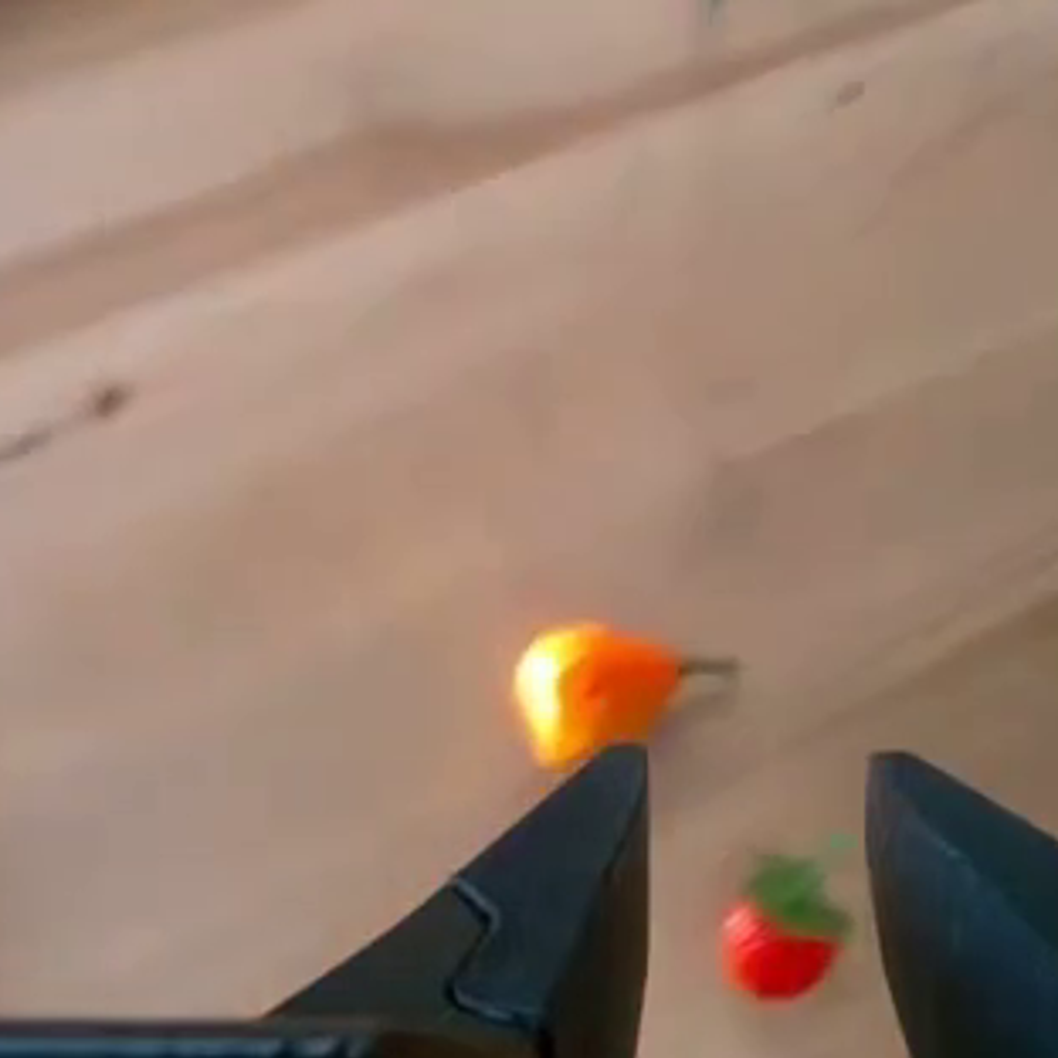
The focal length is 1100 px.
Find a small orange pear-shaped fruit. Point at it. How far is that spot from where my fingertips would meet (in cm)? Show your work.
Where the fingertips would meet: pixel (756, 811), depth ≈ 11.0 cm
Small orange pear-shaped fruit: pixel (598, 676), depth ≈ 23.3 cm
Forward = object depth - fingertip depth = 23.3 - 11.0 = 12.3 cm
Right of the fingertips ≈ -2.2 cm
Down from the fingertips ≈ -0.7 cm
Total distance = √(forward² + right² + down²) = √(12.3² + (-2.2)² + (-0.7)²) = 12.5 cm
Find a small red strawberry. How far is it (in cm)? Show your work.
Position in the image: (788, 927)
Opposite edges: (747, 993), (822, 868)
Size in the image = √((822 - 747)² + (993 - 868)²) = 146 px
True size ≈ 3.5 cm
Depth = focal length × true size / size in the image = 1100 × 3.5 / 146 = 26.4 cm
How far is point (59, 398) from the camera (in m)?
0.245
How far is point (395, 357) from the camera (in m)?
0.259
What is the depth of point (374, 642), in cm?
25.2
